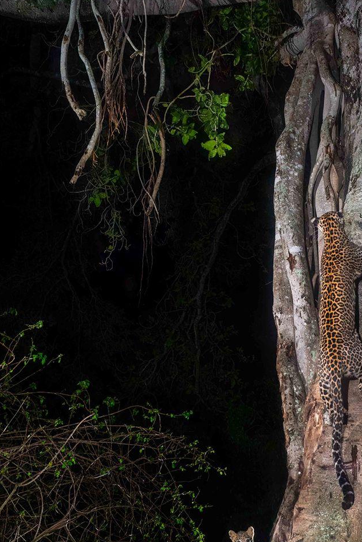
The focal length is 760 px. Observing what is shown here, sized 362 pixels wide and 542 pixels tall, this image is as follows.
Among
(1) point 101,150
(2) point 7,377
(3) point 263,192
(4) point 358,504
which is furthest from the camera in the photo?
(3) point 263,192

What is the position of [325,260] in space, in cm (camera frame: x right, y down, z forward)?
(93, -7, 488)

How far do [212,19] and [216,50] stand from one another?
57 cm

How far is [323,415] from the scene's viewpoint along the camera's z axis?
4458 millimetres

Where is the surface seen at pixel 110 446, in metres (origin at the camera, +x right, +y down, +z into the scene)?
(-0.48, 1.20, 5.13)

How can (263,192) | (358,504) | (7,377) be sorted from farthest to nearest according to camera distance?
(263,192) > (7,377) > (358,504)

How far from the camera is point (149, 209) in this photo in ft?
19.5

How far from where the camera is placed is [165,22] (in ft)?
26.8

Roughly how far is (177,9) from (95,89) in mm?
1663

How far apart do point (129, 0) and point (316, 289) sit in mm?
2982

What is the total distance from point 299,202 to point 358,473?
2042 millimetres

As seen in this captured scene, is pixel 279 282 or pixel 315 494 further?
pixel 279 282

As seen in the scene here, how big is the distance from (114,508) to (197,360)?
17.5 feet

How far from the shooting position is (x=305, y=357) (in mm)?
5030

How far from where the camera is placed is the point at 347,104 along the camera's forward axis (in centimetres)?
542

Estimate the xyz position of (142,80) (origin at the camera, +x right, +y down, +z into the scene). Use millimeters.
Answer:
(-480, -2365, 9533)

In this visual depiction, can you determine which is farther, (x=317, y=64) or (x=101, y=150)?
(x=101, y=150)

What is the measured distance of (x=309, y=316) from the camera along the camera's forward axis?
5.09m

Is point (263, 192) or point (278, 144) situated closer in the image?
point (278, 144)

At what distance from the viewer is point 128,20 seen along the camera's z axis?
657 cm

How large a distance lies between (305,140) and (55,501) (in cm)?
310

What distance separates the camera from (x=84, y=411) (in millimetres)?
11368

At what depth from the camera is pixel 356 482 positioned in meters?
4.22
